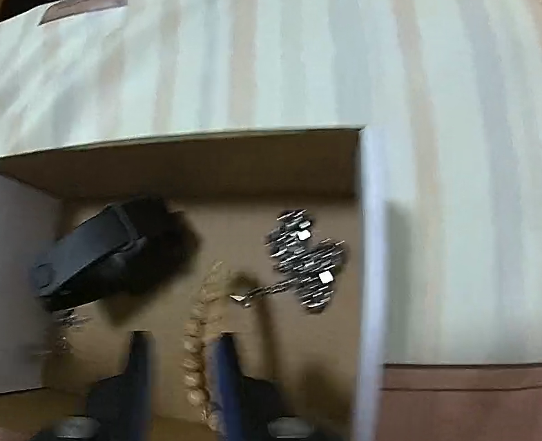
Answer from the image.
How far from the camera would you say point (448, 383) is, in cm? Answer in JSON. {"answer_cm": 17.2}
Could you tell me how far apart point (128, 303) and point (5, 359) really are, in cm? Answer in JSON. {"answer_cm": 7.2}
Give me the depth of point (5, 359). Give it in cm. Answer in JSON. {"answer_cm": 17.6}
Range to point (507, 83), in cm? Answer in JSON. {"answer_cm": 19.2}
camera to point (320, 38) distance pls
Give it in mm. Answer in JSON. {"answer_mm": 221}
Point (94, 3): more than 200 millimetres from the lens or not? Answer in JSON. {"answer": true}
